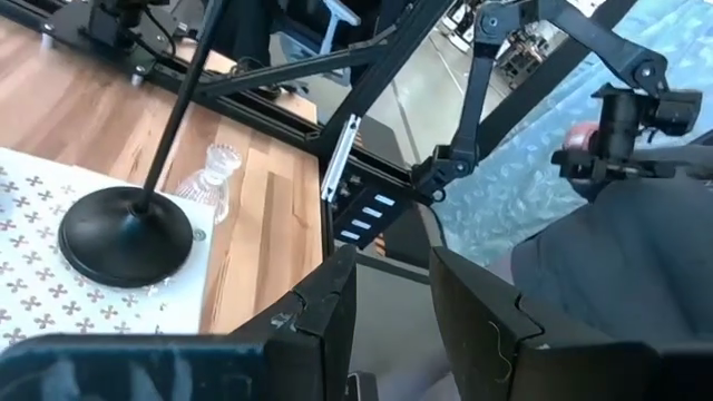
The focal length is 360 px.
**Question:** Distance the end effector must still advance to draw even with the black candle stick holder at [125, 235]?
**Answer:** 86mm

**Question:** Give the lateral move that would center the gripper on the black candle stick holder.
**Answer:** 142mm to the left

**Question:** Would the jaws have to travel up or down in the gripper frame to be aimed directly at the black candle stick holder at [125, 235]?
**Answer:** down

